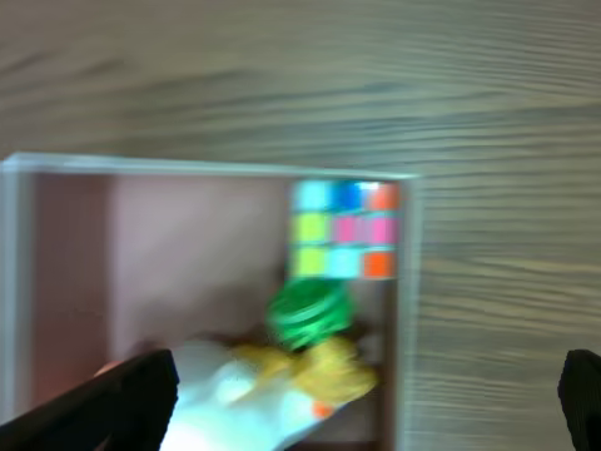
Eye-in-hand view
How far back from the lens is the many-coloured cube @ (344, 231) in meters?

0.234 metres

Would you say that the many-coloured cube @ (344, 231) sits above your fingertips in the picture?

yes

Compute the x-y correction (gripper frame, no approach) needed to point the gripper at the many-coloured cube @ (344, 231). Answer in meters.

0.010 metres to the left, 0.030 metres down

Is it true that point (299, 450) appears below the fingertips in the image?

yes

